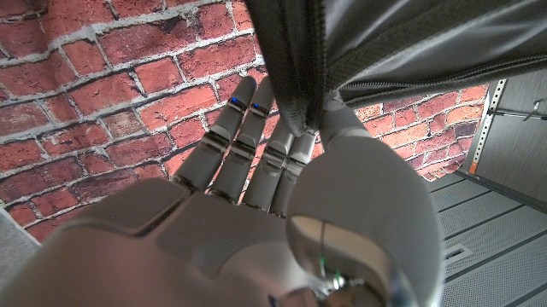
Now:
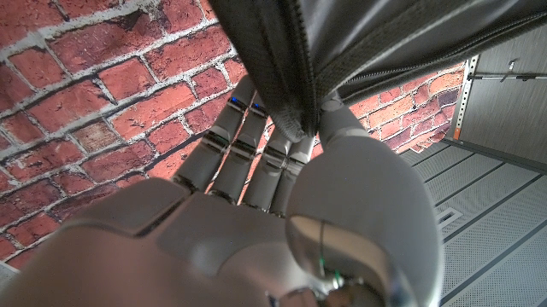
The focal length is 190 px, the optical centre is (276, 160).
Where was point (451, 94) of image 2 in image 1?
[468, 126]
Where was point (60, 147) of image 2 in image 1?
[90, 130]
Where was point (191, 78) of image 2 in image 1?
[216, 82]
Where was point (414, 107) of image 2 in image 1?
[429, 135]
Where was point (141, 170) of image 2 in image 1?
[158, 160]
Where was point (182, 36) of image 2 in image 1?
[213, 42]
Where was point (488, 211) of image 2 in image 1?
[502, 253]
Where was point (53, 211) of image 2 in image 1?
[74, 187]
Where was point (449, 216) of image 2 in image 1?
[459, 252]
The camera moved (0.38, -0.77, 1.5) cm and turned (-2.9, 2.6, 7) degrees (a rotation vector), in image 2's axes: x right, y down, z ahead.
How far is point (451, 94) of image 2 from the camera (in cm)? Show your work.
Same point in image 1: (468, 126)
Lens distortion: small
Without the rotation = (468, 126) rotated by (2.9, -2.6, -7) degrees = (448, 96)
Parallax in x = 448 - 451 = -3 px, too small to triangulate
Estimated depth ≈ 79.9 cm
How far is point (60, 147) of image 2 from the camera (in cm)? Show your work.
Same point in image 1: (90, 130)
Lens distortion: small
Without the rotation = (90, 130) rotated by (2.9, -2.6, -7) degrees = (68, 143)
Parallax in x = 68 - 60 = 8 px, too small to triangulate
Estimated depth ≈ 44.1 cm
